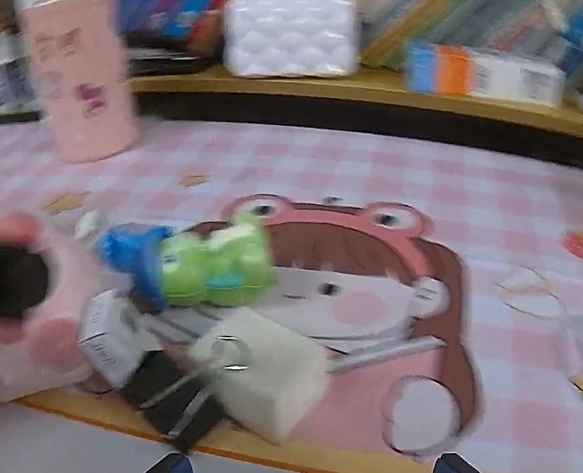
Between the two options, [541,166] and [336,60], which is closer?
[541,166]

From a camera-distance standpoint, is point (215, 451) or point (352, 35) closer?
point (215, 451)

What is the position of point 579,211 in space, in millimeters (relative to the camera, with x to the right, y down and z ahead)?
(225, -28, 377)

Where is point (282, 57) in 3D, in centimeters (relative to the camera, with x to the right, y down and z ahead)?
(-1.0, -17.9, 50.7)

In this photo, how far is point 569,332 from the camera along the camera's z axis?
26.5 centimetres

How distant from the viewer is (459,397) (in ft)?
0.758

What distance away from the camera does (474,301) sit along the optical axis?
289mm

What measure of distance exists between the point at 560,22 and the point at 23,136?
0.601 m

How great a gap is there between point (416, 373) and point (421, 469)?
5.5 centimetres

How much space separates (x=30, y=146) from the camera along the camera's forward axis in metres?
0.538

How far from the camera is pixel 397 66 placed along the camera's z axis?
0.531 m

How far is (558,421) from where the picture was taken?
215mm

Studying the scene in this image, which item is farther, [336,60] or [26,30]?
[336,60]

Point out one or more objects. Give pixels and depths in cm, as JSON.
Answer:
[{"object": "black binder clip", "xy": [168, 398], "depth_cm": 20.5}, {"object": "plush", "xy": [2, 361], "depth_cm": 20.3}, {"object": "frog toy", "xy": [215, 265], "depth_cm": 27.4}, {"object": "white block", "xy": [268, 383], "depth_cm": 21.1}]

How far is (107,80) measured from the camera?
45.3 cm

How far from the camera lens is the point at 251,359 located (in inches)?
8.49

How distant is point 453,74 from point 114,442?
41.9 centimetres

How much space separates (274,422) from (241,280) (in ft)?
0.281
